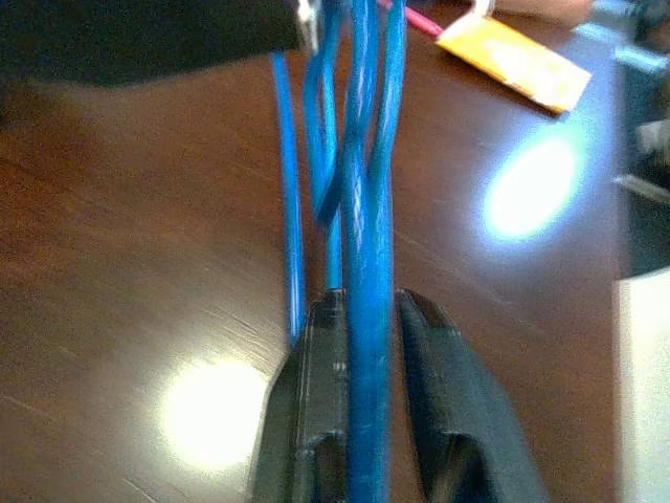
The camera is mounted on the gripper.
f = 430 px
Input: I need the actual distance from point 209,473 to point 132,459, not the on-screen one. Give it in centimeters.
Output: The estimated distance from point 132,459 to point 209,473 is 3.0 cm.
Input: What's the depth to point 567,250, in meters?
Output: Looking through the camera, point 567,250 is about 0.261 m away.
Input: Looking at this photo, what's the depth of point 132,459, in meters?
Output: The distance between the lens and point 132,459 is 0.159 m.
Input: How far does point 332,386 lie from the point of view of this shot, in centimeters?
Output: Point 332,386 lies at roughly 7.1 cm from the camera.
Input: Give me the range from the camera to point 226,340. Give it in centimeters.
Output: The depth of point 226,340 is 19.5 cm.
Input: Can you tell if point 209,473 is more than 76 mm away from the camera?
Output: Yes.
